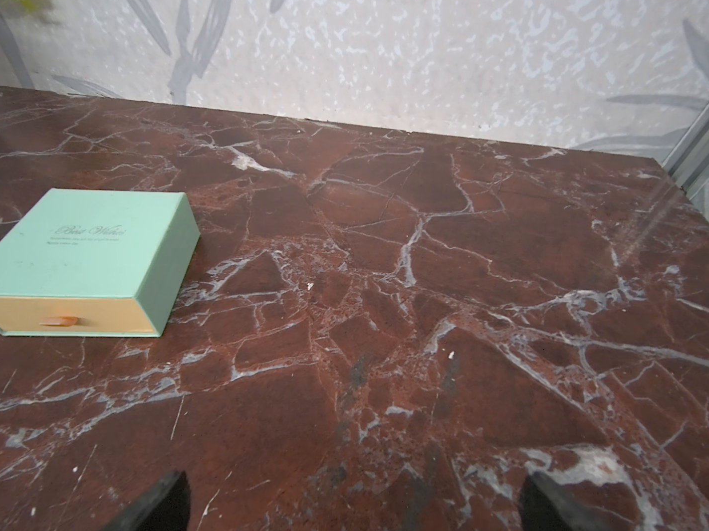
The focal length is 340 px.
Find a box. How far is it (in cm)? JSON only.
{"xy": [84, 272], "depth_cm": 18.5}
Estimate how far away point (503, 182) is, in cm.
33.2
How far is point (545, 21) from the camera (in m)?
0.330
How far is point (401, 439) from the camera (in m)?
0.174
